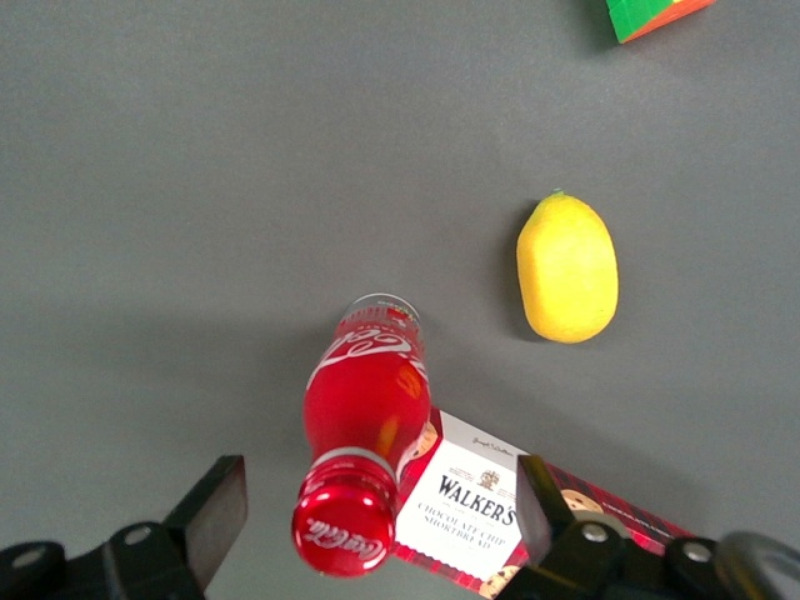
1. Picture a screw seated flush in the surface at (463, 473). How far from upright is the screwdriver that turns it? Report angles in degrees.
4
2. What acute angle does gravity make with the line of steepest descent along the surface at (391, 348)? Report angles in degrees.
5
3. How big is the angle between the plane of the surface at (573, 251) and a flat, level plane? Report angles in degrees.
13
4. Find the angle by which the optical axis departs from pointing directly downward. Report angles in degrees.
12
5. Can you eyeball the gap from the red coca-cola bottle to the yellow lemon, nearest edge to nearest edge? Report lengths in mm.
59
